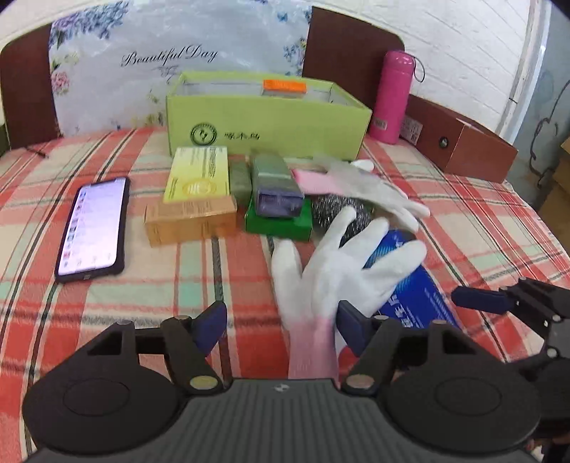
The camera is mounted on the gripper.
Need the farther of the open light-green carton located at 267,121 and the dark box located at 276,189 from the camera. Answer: The open light-green carton
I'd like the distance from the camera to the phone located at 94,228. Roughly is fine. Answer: 21 centimeters
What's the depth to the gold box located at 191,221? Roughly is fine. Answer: 22 centimeters
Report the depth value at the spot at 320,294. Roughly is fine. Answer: 15 centimeters
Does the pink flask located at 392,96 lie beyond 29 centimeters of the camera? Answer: Yes
